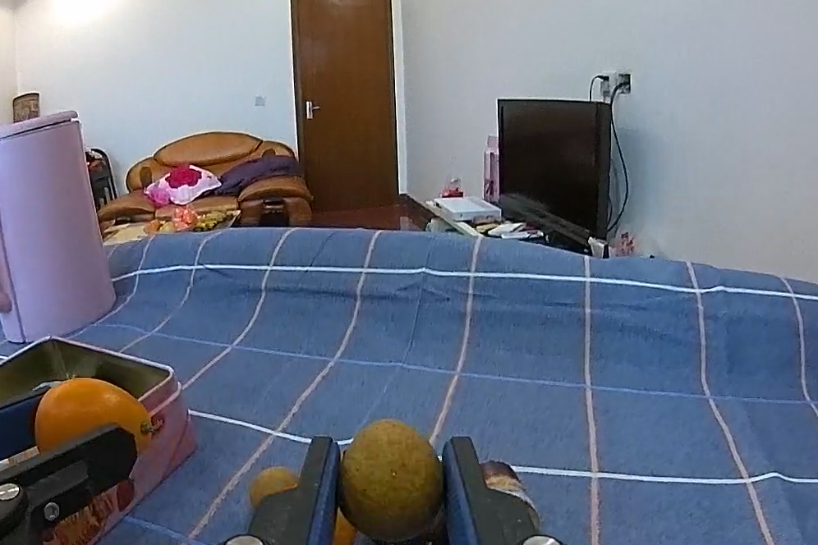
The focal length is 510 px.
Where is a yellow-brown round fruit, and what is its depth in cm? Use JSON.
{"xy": [391, 476], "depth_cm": 10.7}
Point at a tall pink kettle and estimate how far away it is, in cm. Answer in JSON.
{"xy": [49, 287], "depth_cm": 41.1}
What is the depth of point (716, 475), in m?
0.218
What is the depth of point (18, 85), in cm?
326.0
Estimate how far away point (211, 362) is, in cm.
36.7
